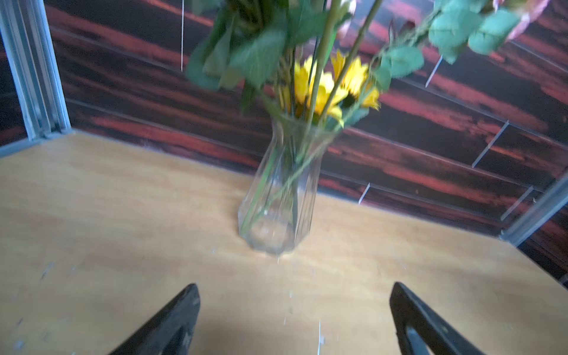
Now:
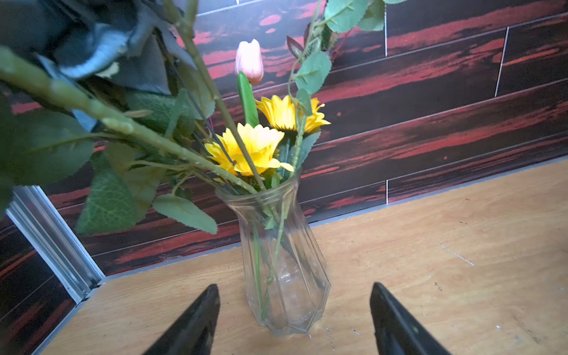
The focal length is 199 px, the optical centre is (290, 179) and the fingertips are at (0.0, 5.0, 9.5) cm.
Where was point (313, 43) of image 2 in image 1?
[411, 39]
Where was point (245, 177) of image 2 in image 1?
[304, 106]
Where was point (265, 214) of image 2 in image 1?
[300, 147]
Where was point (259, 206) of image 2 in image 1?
[300, 136]
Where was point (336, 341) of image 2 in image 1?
[297, 272]
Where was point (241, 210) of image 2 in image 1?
[285, 131]
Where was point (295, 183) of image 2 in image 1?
[331, 139]
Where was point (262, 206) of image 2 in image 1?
[304, 138]
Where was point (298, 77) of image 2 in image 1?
[386, 57]
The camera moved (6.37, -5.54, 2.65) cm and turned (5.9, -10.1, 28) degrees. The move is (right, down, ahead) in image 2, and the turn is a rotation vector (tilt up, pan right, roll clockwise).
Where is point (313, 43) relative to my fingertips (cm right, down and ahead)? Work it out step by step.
In image 1: (411, 39)
Lens distortion: small, but non-square pixels can throw off triangulation
Depth by eye ≈ 16.3 cm
Right of the camera ≈ 1.8 cm
Down from the camera ≈ -10.4 cm
From the fingertips = (right, down, depth) - fingertips = (1.8, -10.4, 16.3) - (0.0, 5.0, 9.5) = (1.8, -15.4, 6.8) cm
Would closing now pinch that exact spot? no
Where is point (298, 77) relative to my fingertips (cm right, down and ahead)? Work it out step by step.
In image 1: (386, 57)
Lens distortion: small, but non-square pixels can throw off triangulation
Depth by eye ≈ 16.8 cm
Right of the camera ≈ 0.6 cm
Down from the camera ≈ -8.0 cm
From the fingertips = (right, down, depth) - fingertips = (0.6, -8.0, 16.8) - (0.0, 5.0, 9.5) = (0.6, -13.0, 7.3) cm
Would closing now pinch that exact spot? no
